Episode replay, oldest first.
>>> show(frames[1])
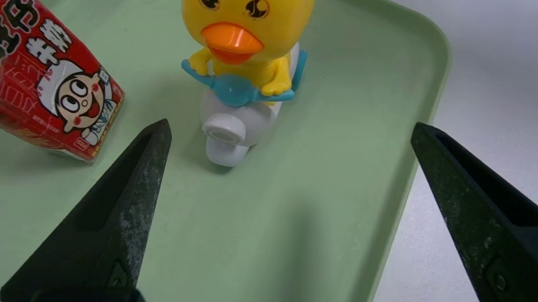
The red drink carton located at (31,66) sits 136 mm from the camera.
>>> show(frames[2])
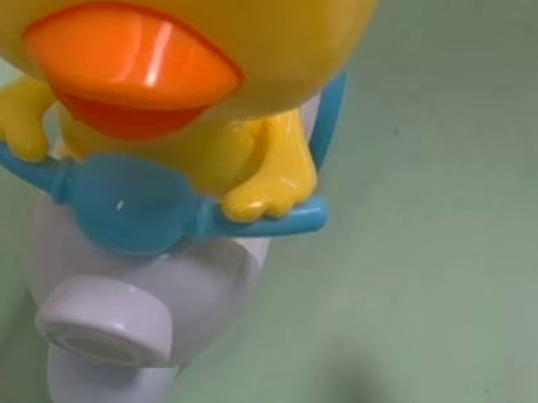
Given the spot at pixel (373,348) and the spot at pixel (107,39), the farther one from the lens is the spot at pixel (373,348).
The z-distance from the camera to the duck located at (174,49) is 82 mm.
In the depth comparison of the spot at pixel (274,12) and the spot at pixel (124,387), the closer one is the spot at pixel (274,12).
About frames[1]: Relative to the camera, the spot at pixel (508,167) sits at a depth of 204 mm.
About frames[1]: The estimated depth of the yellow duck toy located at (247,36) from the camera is 113 mm.
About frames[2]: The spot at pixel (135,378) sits 138 mm from the camera.
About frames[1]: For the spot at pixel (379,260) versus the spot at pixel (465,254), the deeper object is the spot at pixel (379,260).
